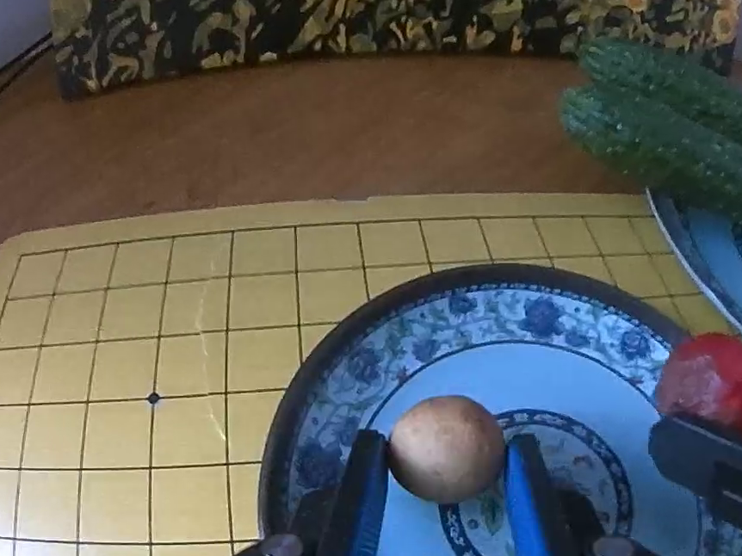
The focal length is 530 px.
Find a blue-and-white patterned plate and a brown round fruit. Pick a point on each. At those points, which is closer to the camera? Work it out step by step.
Blue-and-white patterned plate: at (565, 355), depth: about 16.6 cm
Brown round fruit: at (445, 445), depth: about 11.1 cm
Depths: 11.1 < 16.6
Closer to the camera: brown round fruit
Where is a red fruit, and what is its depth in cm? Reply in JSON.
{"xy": [713, 375], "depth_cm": 11.2}
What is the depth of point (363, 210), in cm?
19.9
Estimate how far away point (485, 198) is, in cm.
21.4
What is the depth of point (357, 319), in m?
0.149
